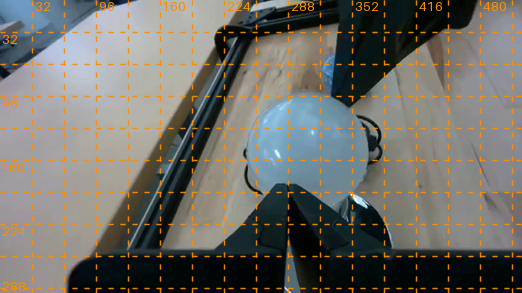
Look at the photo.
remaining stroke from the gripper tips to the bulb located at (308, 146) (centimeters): 1.8
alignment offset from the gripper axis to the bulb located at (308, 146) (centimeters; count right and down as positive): (1.1, -1.5)
